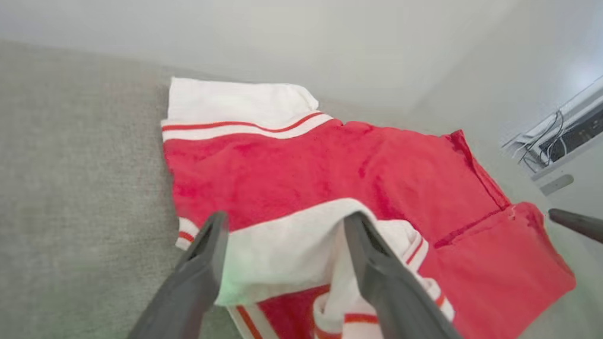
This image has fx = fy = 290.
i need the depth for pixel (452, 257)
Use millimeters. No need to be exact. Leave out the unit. 252
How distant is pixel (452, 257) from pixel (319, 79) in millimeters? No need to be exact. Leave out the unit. 362
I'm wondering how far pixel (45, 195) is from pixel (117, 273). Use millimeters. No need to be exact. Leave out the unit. 63
